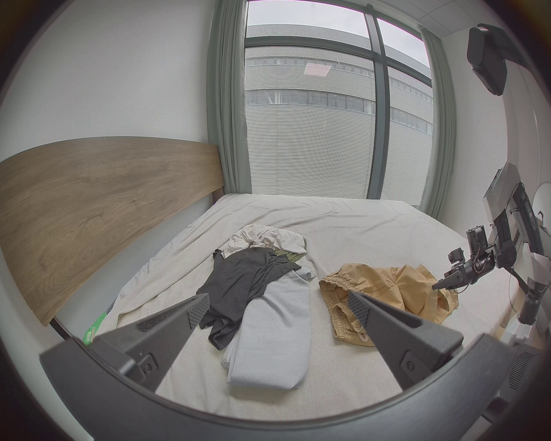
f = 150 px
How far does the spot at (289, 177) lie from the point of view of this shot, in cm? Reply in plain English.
In camera coordinates, the spot at (289, 177) has a depth of 145.8 cm.
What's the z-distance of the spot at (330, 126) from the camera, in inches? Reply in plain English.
The spot at (330, 126) lies at roughly 49.6 in from the camera.
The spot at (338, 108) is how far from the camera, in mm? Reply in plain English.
From the lens, the spot at (338, 108) is about 1187 mm away.
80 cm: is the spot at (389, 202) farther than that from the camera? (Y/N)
Y
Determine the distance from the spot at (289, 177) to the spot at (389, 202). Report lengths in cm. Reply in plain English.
As the crow flies, the spot at (289, 177) to the spot at (389, 202) is 107.5 cm.
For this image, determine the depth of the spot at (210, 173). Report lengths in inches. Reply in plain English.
In this image, the depth of the spot at (210, 173) is roughly 43.8 in.
